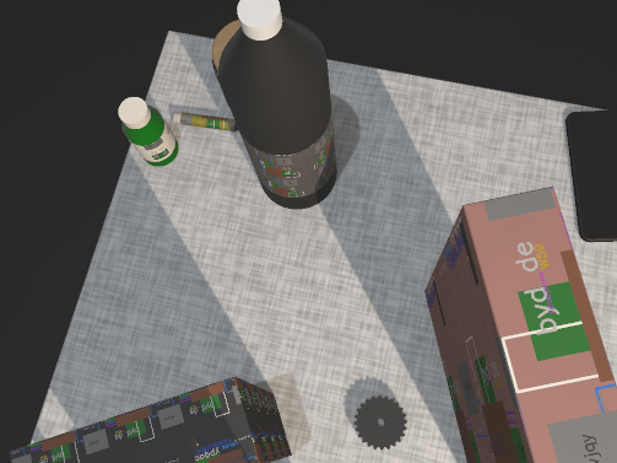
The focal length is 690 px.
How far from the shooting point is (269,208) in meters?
0.766

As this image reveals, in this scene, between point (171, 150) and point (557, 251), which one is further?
point (171, 150)

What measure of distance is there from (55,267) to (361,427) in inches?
51.30

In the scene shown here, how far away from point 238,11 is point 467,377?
34.0cm

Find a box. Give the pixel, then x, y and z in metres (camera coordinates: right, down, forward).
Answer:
[146, 455], at (-0.114, 0.157, 0.480)

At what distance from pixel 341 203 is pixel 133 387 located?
0.976 ft

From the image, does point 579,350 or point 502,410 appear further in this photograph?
point 502,410

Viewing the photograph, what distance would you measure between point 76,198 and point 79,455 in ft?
4.688

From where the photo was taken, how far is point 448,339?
63.3 cm

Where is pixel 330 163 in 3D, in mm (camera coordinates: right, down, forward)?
(22, -68, 700)

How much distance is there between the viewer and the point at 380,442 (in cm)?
67.0

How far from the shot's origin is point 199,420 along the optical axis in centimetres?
48.4

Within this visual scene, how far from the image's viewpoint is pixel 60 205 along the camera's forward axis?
5.953 ft

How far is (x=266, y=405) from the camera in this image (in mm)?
618

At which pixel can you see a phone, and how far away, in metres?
(607, 176), 0.739 metres

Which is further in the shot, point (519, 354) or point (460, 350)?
point (460, 350)

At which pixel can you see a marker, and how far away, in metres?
(205, 120), 0.787 metres

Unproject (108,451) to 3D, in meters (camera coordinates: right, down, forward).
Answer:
(-0.141, 0.155, 0.483)

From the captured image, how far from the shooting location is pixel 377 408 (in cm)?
67.9

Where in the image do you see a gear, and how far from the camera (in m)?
[389,418], 0.675 m

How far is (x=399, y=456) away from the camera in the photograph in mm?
683
